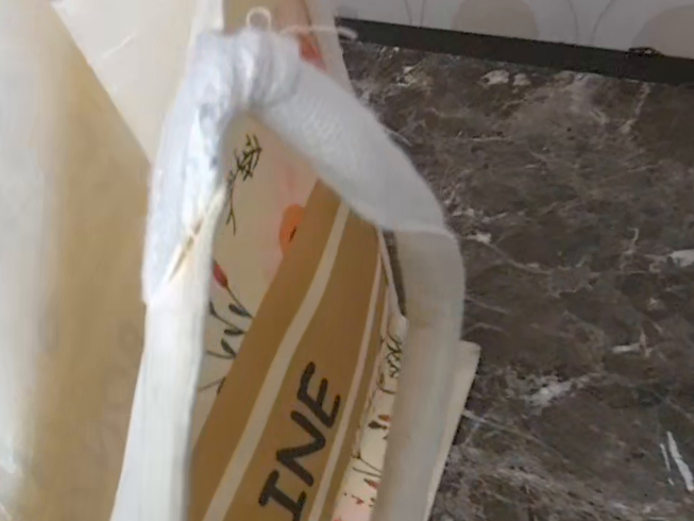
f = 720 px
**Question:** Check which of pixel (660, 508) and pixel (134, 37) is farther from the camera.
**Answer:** pixel (660, 508)

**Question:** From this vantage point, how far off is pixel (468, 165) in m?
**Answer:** 0.465

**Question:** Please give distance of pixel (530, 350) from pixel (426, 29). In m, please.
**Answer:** 0.255

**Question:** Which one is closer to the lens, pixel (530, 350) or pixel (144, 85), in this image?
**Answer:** pixel (144, 85)

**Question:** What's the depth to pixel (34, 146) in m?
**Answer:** 0.202

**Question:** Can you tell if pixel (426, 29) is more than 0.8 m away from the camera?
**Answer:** No

